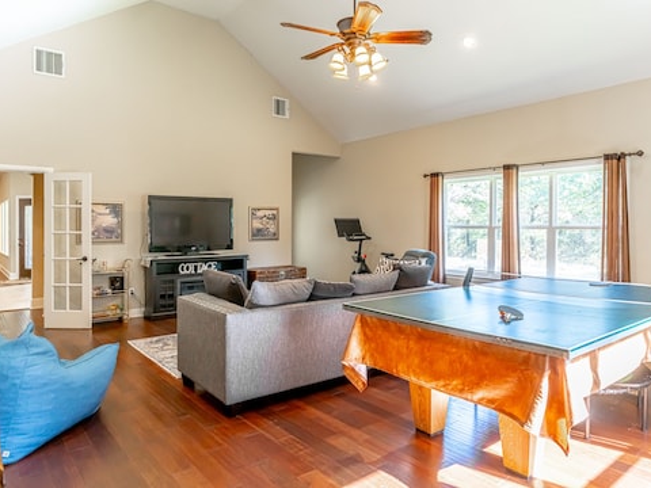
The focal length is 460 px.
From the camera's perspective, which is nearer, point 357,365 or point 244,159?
point 357,365

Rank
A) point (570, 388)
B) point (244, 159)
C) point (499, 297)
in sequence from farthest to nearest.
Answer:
1. point (244, 159)
2. point (499, 297)
3. point (570, 388)

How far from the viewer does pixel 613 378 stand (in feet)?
7.26

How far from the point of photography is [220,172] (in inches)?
311

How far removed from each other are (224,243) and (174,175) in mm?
1339

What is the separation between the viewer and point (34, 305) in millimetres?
7393

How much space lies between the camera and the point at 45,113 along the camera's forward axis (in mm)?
6423

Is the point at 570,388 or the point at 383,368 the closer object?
the point at 570,388

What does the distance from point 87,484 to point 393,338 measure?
1785 mm

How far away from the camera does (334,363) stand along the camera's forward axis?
3781 mm

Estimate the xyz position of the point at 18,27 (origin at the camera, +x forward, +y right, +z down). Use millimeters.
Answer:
(5642, -3677, -2596)

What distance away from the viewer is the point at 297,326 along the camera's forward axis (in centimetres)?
356

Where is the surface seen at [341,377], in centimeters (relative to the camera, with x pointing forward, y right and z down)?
(393, 14, 115)

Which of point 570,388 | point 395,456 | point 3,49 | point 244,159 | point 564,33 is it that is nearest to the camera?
point 570,388

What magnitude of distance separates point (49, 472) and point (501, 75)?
6.09 m

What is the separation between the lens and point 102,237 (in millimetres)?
6856

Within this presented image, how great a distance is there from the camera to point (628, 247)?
510 centimetres

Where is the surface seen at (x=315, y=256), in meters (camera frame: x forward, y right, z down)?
(10.08, -0.21, 0.28)

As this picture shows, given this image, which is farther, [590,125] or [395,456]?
[590,125]

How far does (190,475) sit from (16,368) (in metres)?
1.20

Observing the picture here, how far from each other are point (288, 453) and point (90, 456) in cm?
115

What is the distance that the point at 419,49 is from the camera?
6065 millimetres

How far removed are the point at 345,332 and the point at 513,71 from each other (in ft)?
13.5
